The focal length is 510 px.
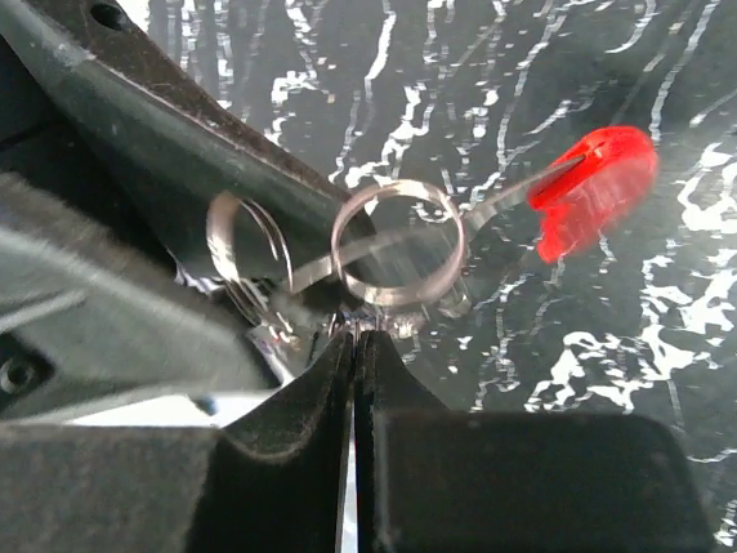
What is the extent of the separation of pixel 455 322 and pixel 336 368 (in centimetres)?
29.7

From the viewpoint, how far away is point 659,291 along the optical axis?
0.27 meters

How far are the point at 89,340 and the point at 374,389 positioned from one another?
0.06 m

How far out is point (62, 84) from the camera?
0.12 m

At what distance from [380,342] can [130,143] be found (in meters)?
0.08

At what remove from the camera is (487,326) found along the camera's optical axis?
0.37 m

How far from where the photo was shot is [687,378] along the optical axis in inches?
10.93

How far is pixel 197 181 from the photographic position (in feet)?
0.40

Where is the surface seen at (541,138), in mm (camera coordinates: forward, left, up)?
(288, -100, 79)

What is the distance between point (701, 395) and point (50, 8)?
328mm

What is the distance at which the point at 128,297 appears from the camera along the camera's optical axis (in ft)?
0.34

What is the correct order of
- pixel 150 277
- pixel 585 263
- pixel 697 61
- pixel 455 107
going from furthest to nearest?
pixel 455 107
pixel 585 263
pixel 697 61
pixel 150 277

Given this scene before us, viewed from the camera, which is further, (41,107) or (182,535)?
(41,107)

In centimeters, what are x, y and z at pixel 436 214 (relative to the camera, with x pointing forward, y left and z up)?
(36.7, -4.9, 4.5)

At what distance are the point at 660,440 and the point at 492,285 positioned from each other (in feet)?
1.08

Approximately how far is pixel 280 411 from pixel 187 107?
0.235 ft

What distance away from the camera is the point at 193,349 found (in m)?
0.11

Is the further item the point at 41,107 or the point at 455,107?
the point at 455,107

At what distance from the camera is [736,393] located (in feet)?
0.86

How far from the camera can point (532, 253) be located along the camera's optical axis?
0.32 metres

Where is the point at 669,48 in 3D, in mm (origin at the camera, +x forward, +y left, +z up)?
(226, -138, 105)

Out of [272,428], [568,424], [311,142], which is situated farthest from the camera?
[311,142]

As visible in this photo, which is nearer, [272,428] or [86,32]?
[272,428]
